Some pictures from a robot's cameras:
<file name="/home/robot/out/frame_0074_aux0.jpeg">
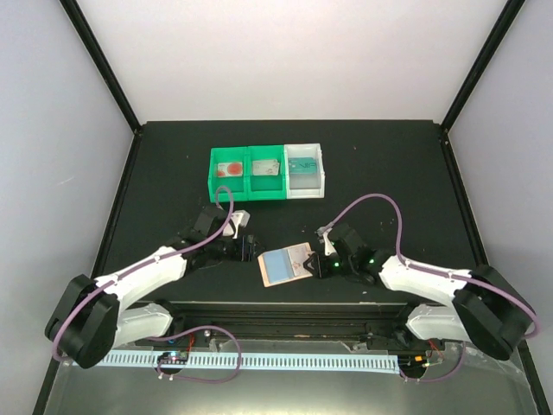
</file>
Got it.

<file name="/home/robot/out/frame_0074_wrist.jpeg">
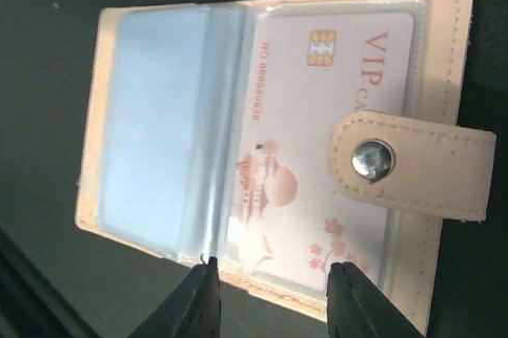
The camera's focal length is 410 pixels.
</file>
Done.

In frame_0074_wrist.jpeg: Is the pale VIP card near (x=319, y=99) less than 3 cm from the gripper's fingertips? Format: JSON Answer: {"answer": false}
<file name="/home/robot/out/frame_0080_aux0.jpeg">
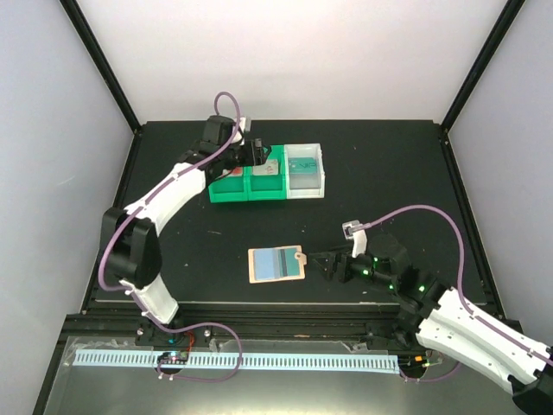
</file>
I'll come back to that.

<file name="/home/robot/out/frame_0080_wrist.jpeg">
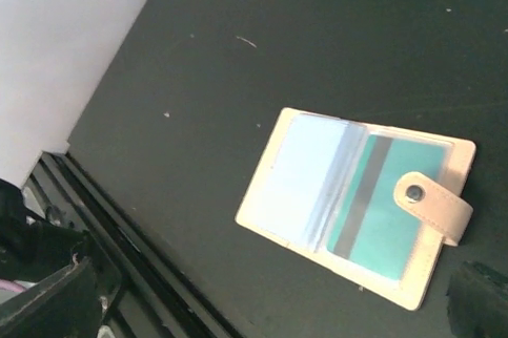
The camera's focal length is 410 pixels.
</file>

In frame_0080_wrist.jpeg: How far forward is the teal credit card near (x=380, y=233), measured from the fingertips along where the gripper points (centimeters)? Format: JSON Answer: {"answer_cm": 13.3}
